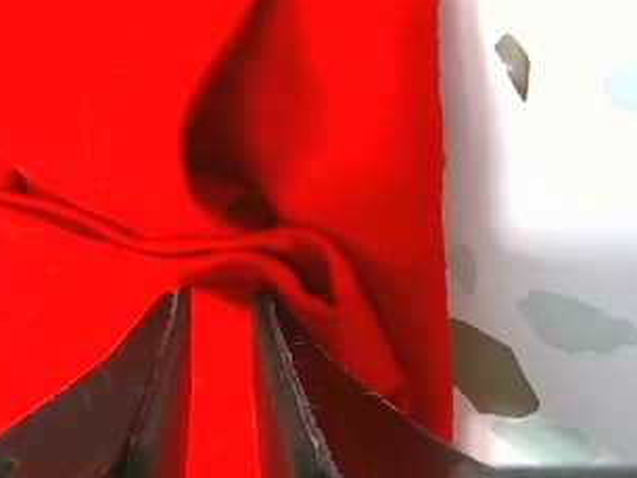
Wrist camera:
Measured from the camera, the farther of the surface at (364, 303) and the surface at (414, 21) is the surface at (364, 303).
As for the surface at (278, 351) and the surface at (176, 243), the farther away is the surface at (176, 243).
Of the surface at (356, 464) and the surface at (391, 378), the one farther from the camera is the surface at (391, 378).
